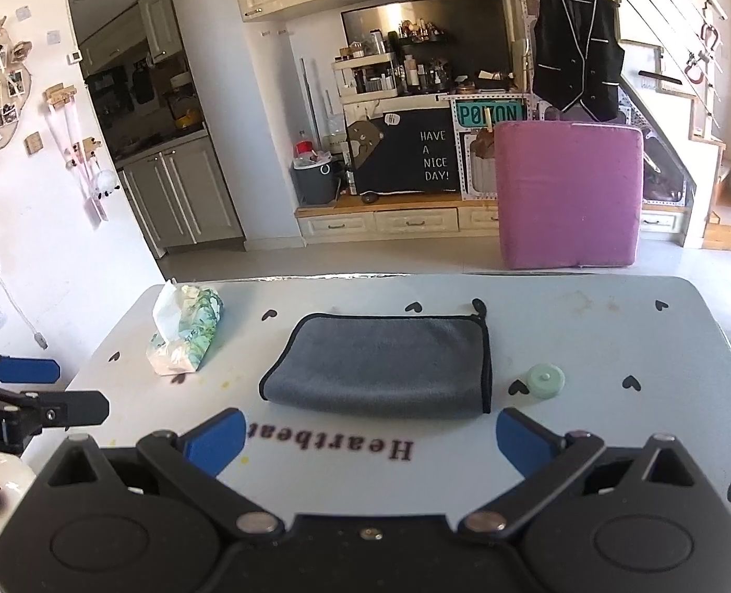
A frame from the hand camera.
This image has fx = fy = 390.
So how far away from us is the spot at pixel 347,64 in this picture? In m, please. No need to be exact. 1.88 m
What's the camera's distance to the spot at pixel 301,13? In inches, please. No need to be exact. 74 in
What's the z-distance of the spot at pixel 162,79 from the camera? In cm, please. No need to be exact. 223 cm
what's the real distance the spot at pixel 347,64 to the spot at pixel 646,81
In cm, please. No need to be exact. 161 cm
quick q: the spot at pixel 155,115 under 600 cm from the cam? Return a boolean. true
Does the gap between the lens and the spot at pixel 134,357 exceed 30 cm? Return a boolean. true
